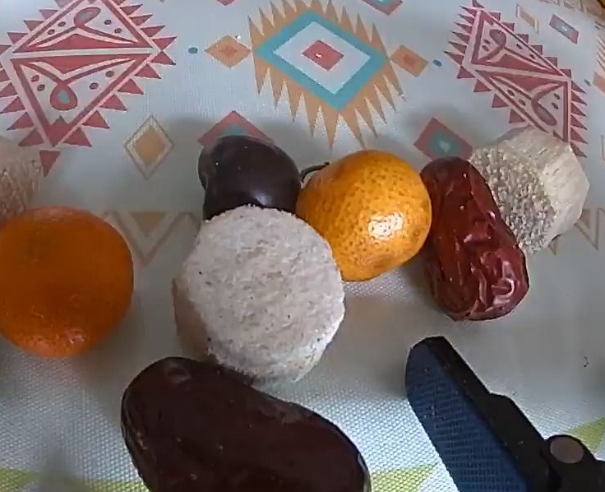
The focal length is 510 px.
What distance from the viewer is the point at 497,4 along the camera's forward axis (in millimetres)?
231

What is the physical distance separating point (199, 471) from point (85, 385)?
0.145ft

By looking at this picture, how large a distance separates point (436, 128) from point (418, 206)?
69 millimetres

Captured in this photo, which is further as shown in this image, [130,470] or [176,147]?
[176,147]

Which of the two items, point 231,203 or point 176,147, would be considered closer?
point 231,203

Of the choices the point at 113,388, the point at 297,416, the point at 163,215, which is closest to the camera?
the point at 297,416

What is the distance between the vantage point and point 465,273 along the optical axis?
120mm

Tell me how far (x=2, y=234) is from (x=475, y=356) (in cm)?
12.1

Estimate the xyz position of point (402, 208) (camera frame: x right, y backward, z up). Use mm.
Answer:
(22, -112, 8)

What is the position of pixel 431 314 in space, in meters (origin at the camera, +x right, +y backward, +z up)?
(0.035, -0.133, -0.019)

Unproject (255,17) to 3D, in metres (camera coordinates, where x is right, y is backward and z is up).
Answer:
(-0.017, -0.191, 0.092)

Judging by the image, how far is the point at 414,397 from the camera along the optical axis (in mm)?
115

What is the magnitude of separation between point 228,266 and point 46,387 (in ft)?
0.18

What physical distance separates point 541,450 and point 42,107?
0.17 meters

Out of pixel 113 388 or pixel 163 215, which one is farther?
pixel 163 215

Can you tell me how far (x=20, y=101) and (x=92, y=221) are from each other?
0.270 ft

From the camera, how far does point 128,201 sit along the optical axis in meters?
0.14

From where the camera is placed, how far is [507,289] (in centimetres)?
11.7

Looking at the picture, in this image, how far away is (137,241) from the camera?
13.0cm

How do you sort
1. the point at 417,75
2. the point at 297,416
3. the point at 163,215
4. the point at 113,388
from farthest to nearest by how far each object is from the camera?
the point at 417,75 > the point at 163,215 > the point at 113,388 > the point at 297,416

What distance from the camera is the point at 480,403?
90mm

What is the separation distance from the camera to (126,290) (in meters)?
0.10

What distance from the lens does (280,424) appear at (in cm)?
8.5
